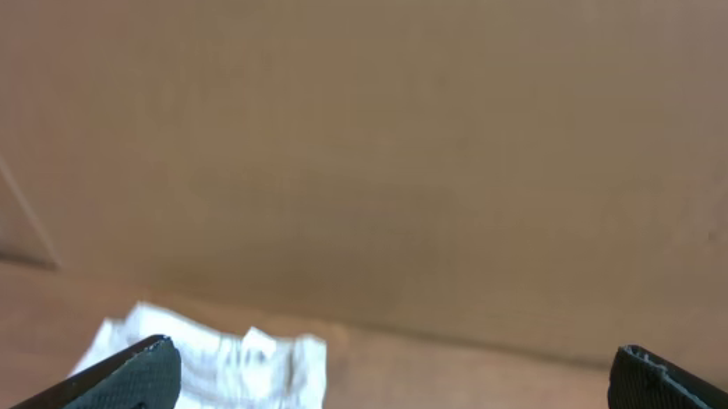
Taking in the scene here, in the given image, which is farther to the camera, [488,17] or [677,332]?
[677,332]

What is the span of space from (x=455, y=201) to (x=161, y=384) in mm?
367

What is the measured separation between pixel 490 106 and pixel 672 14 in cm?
13.8

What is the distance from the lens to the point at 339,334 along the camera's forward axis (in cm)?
58.8

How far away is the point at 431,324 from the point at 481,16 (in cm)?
39.0

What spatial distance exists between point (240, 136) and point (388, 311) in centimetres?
28.7

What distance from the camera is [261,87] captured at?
0.381 m

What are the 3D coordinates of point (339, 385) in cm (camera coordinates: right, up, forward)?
(-2.8, -21.4, 53.9)

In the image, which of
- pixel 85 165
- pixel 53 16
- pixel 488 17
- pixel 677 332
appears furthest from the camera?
pixel 677 332

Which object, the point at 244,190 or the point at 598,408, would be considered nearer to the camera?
the point at 244,190

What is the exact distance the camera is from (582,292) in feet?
1.636

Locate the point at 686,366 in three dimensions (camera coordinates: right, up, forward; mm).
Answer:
(435, -218, 575)

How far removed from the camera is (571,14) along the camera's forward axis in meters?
0.303

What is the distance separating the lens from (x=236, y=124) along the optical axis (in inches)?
16.21

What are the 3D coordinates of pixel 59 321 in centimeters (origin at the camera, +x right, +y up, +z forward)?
(-36.0, -13.9, 56.2)

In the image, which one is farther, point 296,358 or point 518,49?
point 296,358

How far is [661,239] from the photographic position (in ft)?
1.415

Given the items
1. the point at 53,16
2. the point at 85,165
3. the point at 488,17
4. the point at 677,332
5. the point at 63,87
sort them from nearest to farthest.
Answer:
the point at 488,17 → the point at 53,16 → the point at 63,87 → the point at 85,165 → the point at 677,332

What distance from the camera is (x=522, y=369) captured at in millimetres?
578

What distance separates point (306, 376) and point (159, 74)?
32.7 centimetres

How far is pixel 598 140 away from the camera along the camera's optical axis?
0.366 m

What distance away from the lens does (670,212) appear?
1.335ft
